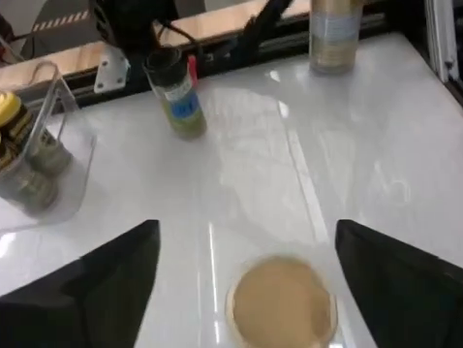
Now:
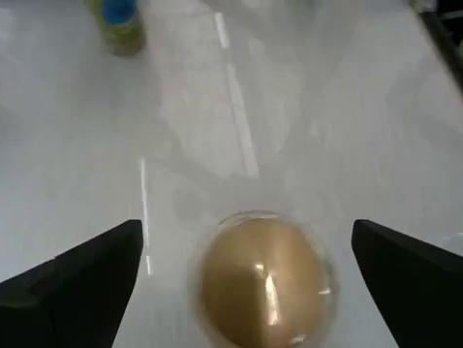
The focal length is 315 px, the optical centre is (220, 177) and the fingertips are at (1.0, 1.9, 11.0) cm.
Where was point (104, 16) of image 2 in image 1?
[172, 113]
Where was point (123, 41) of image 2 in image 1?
[188, 130]
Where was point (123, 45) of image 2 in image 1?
[188, 132]
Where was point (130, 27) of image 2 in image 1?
[193, 118]
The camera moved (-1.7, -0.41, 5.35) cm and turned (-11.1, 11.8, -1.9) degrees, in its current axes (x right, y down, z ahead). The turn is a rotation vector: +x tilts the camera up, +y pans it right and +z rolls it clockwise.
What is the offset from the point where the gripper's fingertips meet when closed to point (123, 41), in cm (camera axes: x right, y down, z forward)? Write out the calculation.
In image 1: (188, 130)
Lens distortion: small, but the point shifts too little to triangulate reliably
Estimated depth ≈ 29.6 cm
Right of the camera = (x − centre x) × depth / focal length = (123 − 220) × 29.6 / 315 = -9.1 cm
Down from the camera = (y − centre y) × depth / focal length = (41 − 177) × 29.6 / 315 = -12.8 cm
From the fingertips = (right, down, depth) − fingertips = (-9.1, -12.8, 29.6) − (1.0, 1.9, 11.0) = (-10.1, -14.7, 18.6) cm
Would closing now pinch that exact spot? no
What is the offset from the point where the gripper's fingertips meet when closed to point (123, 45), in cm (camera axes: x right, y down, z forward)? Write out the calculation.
In image 1: (188, 132)
Lens distortion: small, but the point shifts too little to triangulate reliably
Estimated depth ≈ 29.8 cm
Right of the camera ≈ -9.3 cm
Down from the camera ≈ -12.6 cm
From the fingertips = (right, down, depth) − fingertips = (-9.3, -12.6, 29.8) − (1.0, 1.9, 11.0) = (-10.3, -14.5, 18.8) cm
Would closing now pinch that exact spot? no
